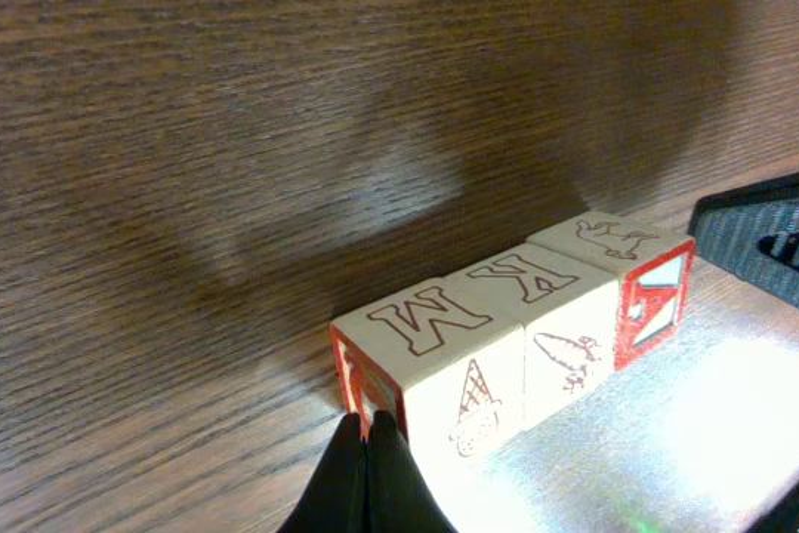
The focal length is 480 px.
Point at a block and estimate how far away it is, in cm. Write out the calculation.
Position in the image: (644, 253)
Endpoints: (590, 212), (673, 333)
Span in the image = sqrt((673 - 590)^2 + (333 - 212)^2) = 147 px
Real span: about 3.9 cm
Distance = focal length * real span / span in the image = 480 * 3.9 / 147 = 12.7 cm
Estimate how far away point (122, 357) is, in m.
0.088
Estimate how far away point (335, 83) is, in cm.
9.2
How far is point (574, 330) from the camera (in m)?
0.106
